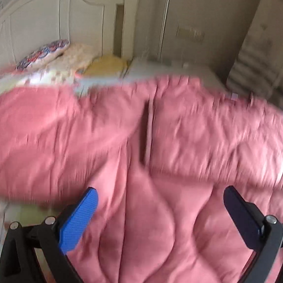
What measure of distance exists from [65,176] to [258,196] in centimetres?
23.1

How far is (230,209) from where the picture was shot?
84mm

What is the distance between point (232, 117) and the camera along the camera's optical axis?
0.768ft

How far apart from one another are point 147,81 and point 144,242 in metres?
0.265

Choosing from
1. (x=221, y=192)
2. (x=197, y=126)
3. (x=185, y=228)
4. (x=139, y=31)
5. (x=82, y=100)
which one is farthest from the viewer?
(x=139, y=31)

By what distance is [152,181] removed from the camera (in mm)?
157

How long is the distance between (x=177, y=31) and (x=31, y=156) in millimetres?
1001

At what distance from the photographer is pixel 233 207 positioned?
80 mm

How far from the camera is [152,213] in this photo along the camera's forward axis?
13.3cm

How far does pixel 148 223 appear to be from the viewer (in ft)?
0.413

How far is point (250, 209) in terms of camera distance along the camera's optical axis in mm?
64

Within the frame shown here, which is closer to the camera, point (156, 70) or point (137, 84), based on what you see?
point (137, 84)

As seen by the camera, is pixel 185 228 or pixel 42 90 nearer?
pixel 185 228

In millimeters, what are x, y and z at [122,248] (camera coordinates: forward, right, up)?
(109, -20, -93)

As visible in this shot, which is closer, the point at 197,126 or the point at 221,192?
the point at 221,192

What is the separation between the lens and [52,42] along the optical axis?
0.660 m

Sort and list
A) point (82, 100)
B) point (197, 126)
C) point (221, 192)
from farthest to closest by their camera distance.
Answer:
point (82, 100), point (197, 126), point (221, 192)

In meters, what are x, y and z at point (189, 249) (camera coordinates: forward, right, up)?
(0.109, 0.041, -0.100)

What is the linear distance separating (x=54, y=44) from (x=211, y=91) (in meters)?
0.860

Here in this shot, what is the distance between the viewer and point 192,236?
117 mm

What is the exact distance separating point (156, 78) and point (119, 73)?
508 millimetres

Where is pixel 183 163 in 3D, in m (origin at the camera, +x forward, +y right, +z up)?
(0.172, 0.049, -0.026)

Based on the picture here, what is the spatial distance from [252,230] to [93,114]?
0.217 meters
